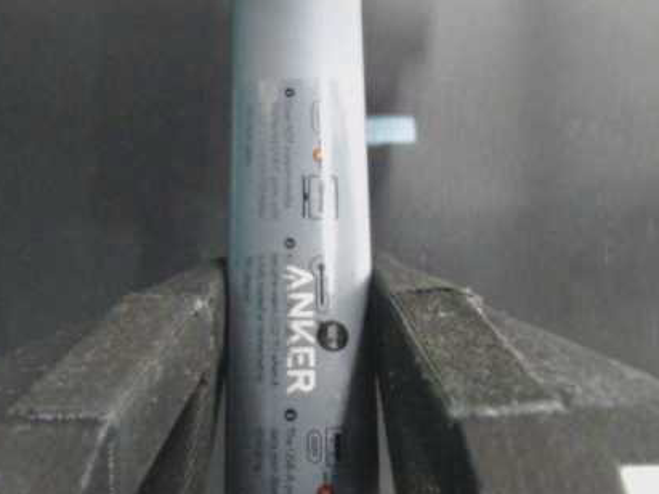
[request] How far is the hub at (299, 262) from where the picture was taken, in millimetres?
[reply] 151 millimetres.
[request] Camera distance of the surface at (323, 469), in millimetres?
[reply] 144 millimetres.
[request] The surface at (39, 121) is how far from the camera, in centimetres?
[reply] It's about 26.3 centimetres away.
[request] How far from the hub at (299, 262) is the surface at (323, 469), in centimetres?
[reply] roughly 3.0 centimetres
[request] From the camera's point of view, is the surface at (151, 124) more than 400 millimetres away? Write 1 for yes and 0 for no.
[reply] 0
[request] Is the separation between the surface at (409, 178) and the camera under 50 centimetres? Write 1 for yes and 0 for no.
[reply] 1
